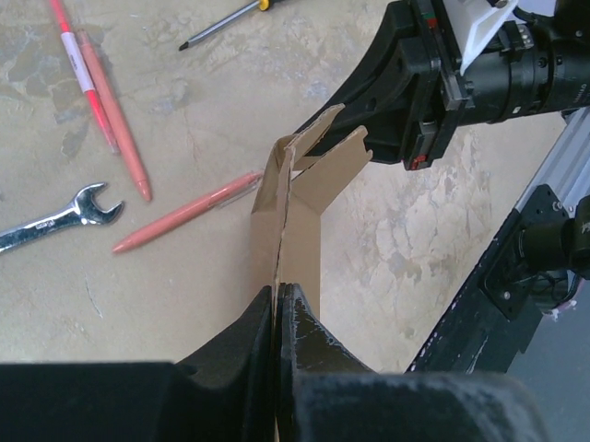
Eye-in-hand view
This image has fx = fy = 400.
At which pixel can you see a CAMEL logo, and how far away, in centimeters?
I can't find the CAMEL logo in this picture.

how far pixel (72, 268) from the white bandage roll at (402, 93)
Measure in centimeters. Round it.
I can't spot any white bandage roll.

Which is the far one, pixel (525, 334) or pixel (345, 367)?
Pixel (525, 334)

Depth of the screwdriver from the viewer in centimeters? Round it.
About 38 centimeters

